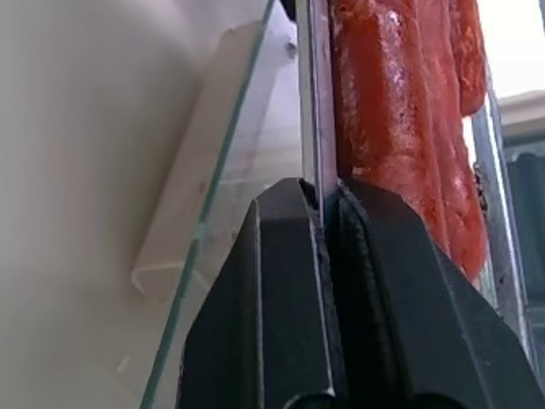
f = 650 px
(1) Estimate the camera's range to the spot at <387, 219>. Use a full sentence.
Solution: The estimated depth of the spot at <387, 219> from the camera is 8.3 cm.
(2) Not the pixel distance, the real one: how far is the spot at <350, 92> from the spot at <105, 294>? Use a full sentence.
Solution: Measured point to point, the spot at <350, 92> and the spot at <105, 294> are 13.0 cm apart.
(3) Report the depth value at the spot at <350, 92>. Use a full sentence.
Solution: The picture puts the spot at <350, 92> at a depth of 10.4 cm.
